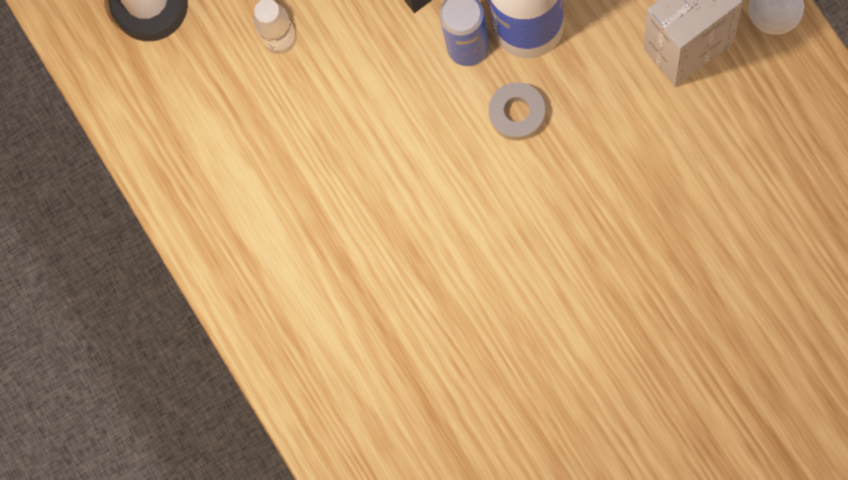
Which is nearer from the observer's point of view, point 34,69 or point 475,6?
point 475,6

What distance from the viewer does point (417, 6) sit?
8.236 feet

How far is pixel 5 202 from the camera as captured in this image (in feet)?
10.584

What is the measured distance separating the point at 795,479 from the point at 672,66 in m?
0.514

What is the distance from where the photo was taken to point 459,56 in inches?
97.03

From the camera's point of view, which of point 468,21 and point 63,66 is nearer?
point 468,21

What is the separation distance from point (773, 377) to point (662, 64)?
404mm

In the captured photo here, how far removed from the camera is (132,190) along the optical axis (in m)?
2.507

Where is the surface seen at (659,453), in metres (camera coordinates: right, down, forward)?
(0.280, 0.254, 2.385)

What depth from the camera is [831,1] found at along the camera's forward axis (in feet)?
10.447

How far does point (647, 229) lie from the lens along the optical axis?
2443mm

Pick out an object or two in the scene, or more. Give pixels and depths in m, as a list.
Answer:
- can [464, 31]: 2.376 m

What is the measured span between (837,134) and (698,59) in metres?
0.195

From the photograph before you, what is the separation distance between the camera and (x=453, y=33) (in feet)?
7.806

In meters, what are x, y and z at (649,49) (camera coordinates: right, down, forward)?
(0.277, -0.234, 2.463)

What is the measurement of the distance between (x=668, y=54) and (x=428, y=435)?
54.0cm

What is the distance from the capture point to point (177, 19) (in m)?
2.522

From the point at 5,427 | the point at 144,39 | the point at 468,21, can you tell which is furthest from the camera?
the point at 5,427
